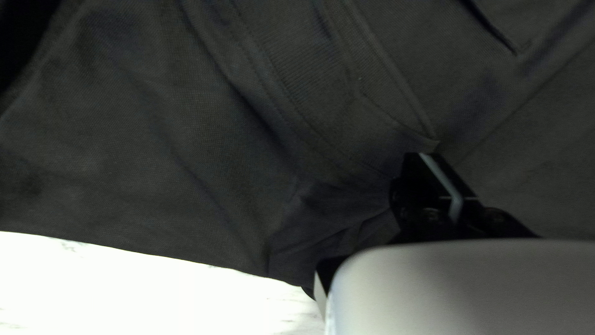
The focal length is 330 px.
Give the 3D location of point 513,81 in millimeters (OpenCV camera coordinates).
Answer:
(109, -43, 158)

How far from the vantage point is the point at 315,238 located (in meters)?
0.195

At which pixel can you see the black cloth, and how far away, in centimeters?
[325, 140], 15.7 centimeters

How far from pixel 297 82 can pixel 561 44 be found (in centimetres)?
12.6

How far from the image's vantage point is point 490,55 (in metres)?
0.153

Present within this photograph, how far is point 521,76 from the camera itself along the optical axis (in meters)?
0.157

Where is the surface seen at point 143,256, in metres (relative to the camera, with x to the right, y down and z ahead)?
(-0.091, 0.054, 0.204)

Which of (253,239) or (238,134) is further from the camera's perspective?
(253,239)

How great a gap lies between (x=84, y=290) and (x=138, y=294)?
33 mm

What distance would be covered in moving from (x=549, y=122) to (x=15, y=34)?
0.260 metres

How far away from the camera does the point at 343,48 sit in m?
0.135

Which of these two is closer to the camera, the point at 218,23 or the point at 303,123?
the point at 218,23

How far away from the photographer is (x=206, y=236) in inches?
7.35

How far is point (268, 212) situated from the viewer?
188mm

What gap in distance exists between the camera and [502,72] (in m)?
0.157

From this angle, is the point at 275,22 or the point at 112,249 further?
the point at 112,249

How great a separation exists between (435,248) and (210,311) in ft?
0.719

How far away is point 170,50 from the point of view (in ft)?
0.425
